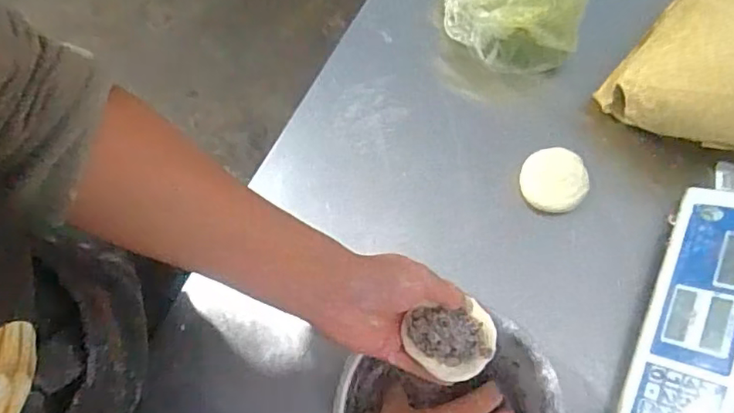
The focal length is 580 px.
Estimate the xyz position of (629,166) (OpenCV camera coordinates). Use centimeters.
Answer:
(31.9, -4.9, 68.1)

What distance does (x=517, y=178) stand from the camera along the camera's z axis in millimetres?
691

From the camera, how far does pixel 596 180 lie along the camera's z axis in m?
0.681

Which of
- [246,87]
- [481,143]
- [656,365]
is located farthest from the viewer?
[246,87]

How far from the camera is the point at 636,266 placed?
0.642 metres

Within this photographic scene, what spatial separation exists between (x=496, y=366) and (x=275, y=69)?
133.4cm

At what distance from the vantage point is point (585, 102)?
2.313ft

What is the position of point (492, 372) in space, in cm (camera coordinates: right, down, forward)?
(12.5, 16.4, 57.2)

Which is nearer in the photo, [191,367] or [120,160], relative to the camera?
[120,160]

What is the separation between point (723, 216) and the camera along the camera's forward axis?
0.601m

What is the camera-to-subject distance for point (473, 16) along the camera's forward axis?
640mm

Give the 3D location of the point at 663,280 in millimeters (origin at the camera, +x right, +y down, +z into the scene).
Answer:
(322, 81, 612)

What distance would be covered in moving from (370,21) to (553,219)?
34.6 cm

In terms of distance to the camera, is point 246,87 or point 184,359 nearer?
point 184,359

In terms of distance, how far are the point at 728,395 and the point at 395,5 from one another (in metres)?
0.591

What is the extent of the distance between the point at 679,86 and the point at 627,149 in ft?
0.381

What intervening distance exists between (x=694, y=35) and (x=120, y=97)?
1.805 feet

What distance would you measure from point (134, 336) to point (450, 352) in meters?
0.275

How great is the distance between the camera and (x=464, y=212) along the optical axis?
0.683 m

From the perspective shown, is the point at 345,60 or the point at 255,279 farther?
the point at 345,60

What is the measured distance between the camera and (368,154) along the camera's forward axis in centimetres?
69.7

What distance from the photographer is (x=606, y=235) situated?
0.658 metres

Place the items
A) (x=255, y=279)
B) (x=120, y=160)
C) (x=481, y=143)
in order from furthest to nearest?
(x=481, y=143) → (x=255, y=279) → (x=120, y=160)
